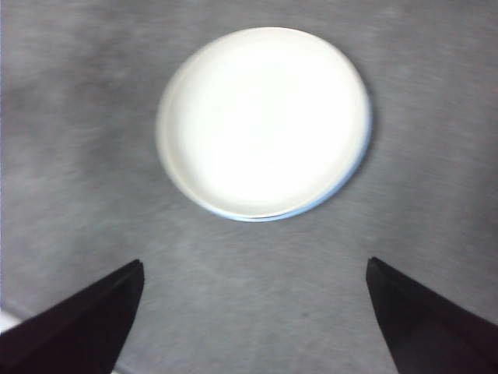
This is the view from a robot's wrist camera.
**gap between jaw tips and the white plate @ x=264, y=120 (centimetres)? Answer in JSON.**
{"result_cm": 27.4}

